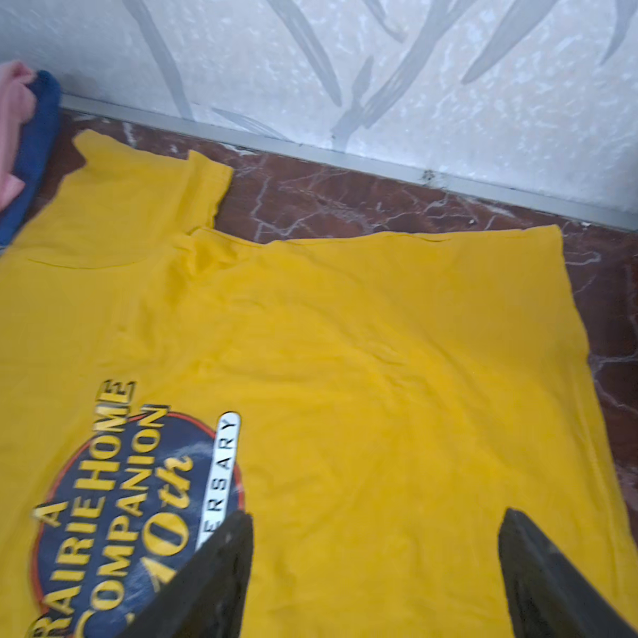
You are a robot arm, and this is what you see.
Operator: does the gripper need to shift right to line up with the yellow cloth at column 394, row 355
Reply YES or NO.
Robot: YES.
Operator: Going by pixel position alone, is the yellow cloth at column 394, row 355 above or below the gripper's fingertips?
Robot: In the image, the yellow cloth at column 394, row 355 is above the gripper's fingertips.
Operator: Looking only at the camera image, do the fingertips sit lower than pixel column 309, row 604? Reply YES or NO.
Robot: NO.
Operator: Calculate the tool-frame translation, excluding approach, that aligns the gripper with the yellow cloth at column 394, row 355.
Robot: Go 0.02 meters to the right and 0.09 meters down.
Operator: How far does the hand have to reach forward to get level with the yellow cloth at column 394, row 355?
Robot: Roughly 0.23 meters ahead of the tips.
